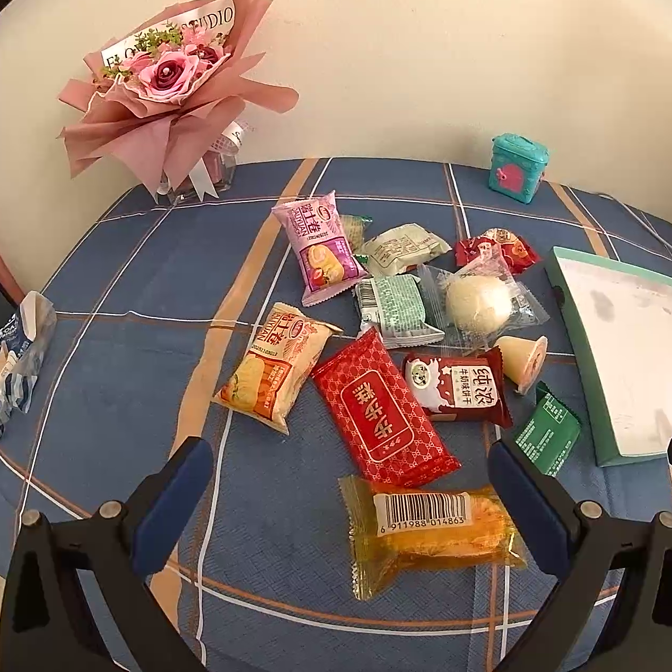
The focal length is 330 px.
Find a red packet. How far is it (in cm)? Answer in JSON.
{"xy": [395, 445], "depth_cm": 19.2}
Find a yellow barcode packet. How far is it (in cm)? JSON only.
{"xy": [398, 526], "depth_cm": 14.3}
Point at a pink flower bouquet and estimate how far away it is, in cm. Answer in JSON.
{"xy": [180, 107], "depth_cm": 28.1}
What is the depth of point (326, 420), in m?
0.227
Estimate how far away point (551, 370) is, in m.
0.238
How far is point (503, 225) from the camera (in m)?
0.350
